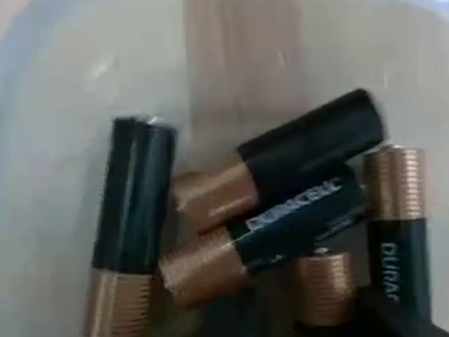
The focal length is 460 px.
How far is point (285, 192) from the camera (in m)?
0.10
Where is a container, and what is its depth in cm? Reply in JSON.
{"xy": [214, 55], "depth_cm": 11.6}
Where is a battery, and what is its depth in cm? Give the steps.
Pixel: (301, 150)
Edges: (179, 211), (378, 114)
Apparent size = √((378 - 179)² + (211 - 114)²) = 221 px
Actual size ≈ 4.8 cm
Distance = focal length · actual size / apparent size = 460 · 4.8 / 221 = 10.0 cm
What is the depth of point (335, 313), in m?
0.10
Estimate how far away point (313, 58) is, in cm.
11.9
